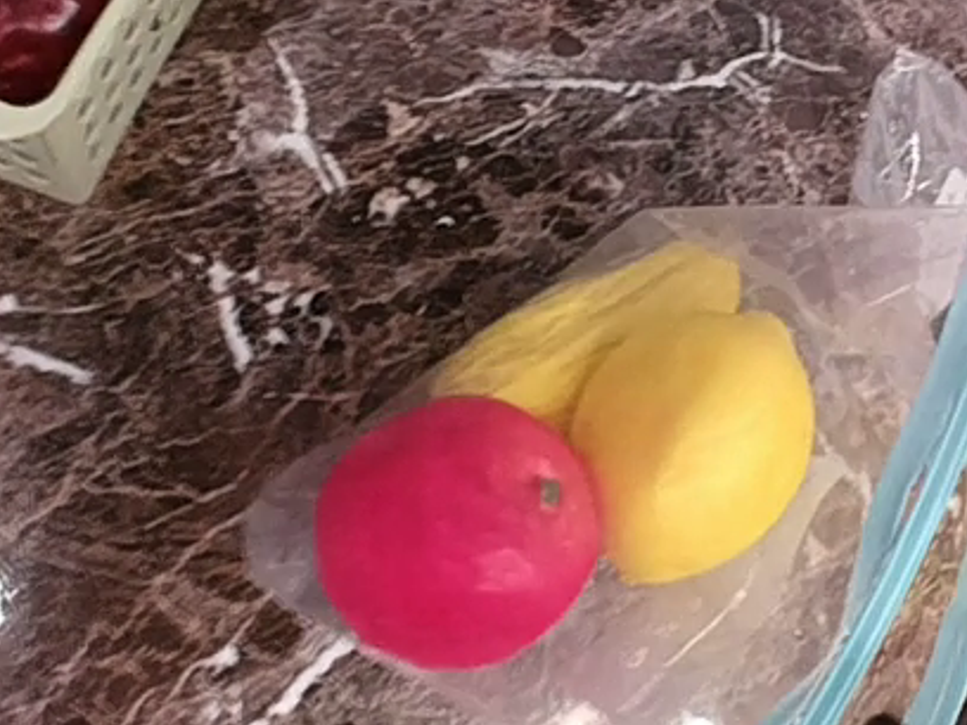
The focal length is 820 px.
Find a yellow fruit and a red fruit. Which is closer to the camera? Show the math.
Yellow fruit: pixel (693, 427), depth ≈ 22.1 cm
Red fruit: pixel (460, 515), depth ≈ 19.5 cm
Compare the depths: 19.5 < 22.1
Closer to the camera: red fruit
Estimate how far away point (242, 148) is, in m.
0.27
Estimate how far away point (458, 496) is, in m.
0.20
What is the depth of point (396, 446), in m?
0.21
